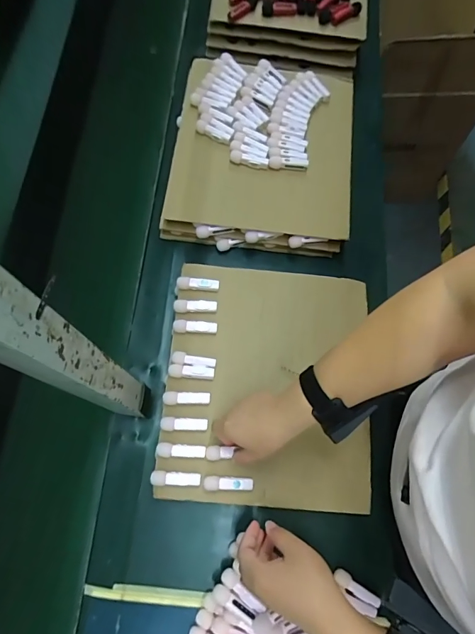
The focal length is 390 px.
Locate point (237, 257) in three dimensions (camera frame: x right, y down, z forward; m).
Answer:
(0.000, -0.097, 0.674)

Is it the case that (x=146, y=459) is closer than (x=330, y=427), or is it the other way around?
(x=330, y=427)

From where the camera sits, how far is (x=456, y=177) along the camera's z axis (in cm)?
160.8

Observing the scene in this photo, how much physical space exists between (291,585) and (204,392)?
264 millimetres

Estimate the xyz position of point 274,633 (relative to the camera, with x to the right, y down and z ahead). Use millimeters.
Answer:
(43, 378, 441)

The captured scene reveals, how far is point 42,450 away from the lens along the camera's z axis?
539mm

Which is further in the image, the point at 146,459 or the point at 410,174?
the point at 410,174

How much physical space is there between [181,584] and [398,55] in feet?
3.98

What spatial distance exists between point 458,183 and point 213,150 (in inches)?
50.82

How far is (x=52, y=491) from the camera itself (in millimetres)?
528

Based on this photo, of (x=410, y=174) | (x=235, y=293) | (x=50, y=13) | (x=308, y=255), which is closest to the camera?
(x=235, y=293)

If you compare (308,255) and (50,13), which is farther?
(50,13)

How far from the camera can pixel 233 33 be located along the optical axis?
2.639ft

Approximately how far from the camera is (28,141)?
1.02 metres

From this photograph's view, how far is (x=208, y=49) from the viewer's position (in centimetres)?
83.3

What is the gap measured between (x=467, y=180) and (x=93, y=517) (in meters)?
1.75

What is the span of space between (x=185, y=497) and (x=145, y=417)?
0.413 ft

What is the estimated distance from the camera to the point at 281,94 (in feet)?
2.41

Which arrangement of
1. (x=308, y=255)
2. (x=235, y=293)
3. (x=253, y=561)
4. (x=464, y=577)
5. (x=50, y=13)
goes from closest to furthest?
(x=464, y=577), (x=253, y=561), (x=235, y=293), (x=308, y=255), (x=50, y=13)

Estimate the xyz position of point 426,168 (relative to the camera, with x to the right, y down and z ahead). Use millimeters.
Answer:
(669, -521, 1447)

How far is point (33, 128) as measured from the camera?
1.02 meters

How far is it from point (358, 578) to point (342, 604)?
0.19m

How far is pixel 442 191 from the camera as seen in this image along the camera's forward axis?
1553 mm
